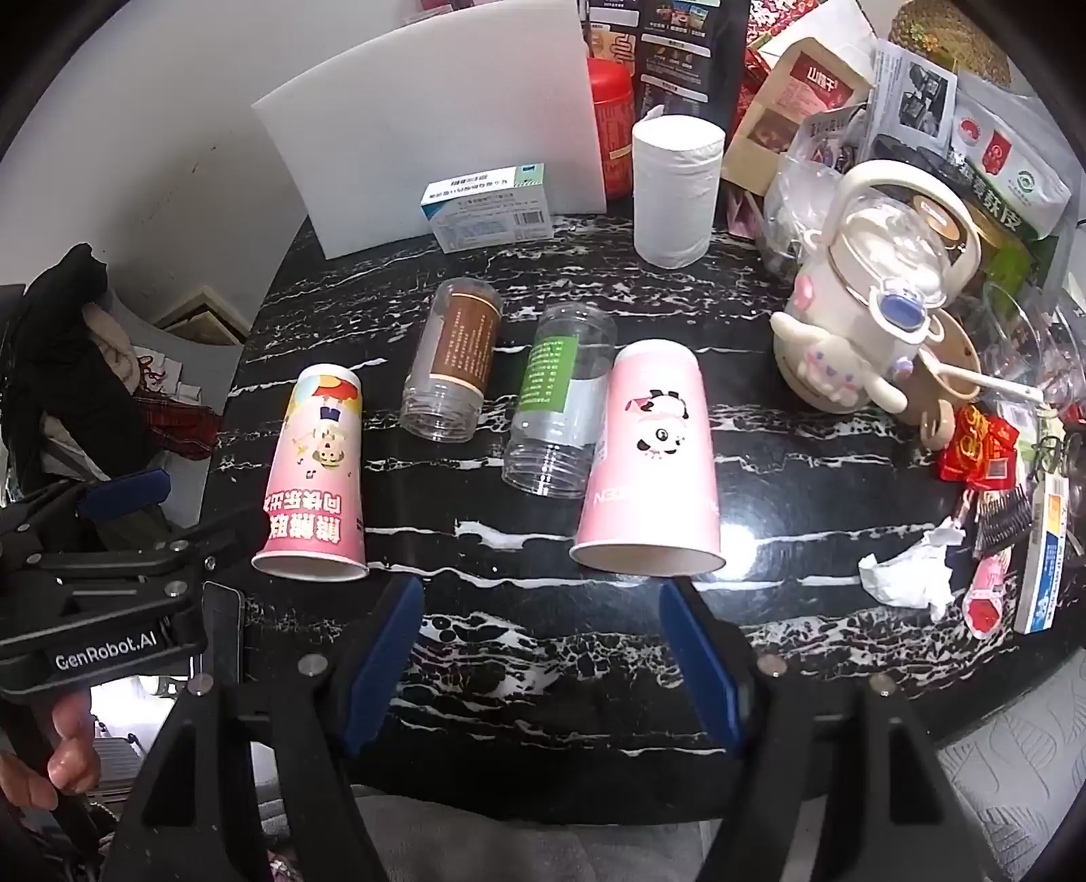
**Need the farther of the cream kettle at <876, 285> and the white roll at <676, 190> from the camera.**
The white roll.

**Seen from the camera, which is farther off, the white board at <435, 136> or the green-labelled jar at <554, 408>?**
The white board.

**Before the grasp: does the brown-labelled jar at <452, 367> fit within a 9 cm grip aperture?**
Yes.

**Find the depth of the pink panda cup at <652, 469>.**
20.7 cm.

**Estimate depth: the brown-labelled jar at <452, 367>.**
27.6 cm.

